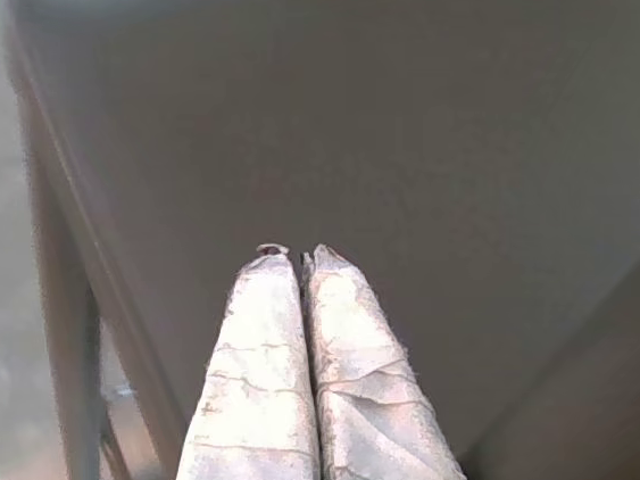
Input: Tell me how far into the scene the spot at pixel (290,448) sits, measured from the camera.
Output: Around 8.7 centimeters
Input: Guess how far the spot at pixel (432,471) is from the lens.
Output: Around 8.5 centimeters
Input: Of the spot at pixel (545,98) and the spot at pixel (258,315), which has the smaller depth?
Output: The spot at pixel (258,315)
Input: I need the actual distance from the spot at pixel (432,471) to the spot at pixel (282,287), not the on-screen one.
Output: Around 4.5 centimeters
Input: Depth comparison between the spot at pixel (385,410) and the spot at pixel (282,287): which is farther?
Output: The spot at pixel (282,287)
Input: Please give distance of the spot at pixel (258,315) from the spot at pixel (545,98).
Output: Around 32.7 centimeters
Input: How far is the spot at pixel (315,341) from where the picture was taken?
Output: Around 10.9 centimeters
